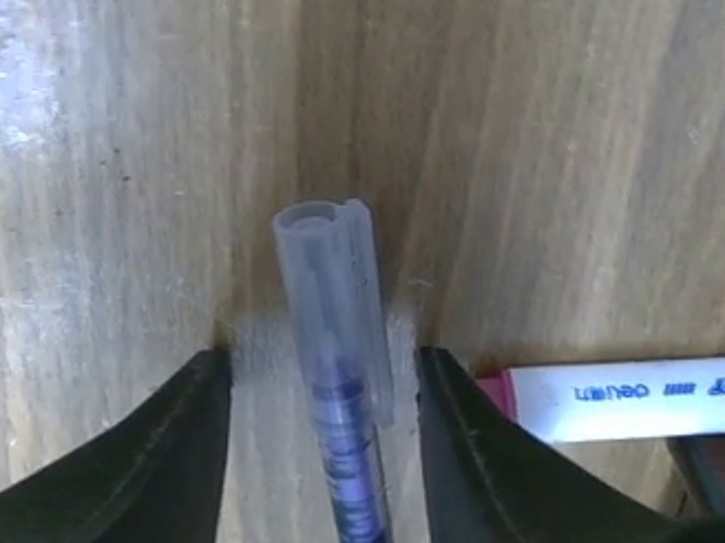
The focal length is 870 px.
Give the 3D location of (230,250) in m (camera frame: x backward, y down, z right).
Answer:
(-0.142, -0.003, -0.022)

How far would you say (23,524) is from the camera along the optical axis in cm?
7.6

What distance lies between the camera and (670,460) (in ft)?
0.54

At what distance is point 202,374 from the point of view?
0.423ft

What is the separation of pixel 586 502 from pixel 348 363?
0.222ft

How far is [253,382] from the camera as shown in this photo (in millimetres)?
155

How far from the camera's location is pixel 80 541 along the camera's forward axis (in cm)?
7.0

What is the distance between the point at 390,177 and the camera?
13.7 centimetres

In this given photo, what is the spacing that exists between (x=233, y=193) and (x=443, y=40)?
4.0 centimetres

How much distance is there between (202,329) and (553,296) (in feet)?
0.20

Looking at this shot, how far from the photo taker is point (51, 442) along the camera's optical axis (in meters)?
0.16

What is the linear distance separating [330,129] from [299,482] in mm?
71

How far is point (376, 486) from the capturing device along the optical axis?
0.525 feet

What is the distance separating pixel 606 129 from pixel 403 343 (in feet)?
0.16

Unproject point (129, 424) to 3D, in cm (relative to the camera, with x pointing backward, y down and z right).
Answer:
(-10.7, 1.9, -2.9)

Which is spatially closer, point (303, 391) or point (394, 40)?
point (394, 40)

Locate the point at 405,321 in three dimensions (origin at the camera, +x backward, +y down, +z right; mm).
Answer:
(-149, 8, 7)

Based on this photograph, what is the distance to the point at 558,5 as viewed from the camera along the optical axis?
0.12 meters

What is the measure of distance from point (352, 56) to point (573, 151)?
3.7cm

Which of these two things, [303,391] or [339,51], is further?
[303,391]
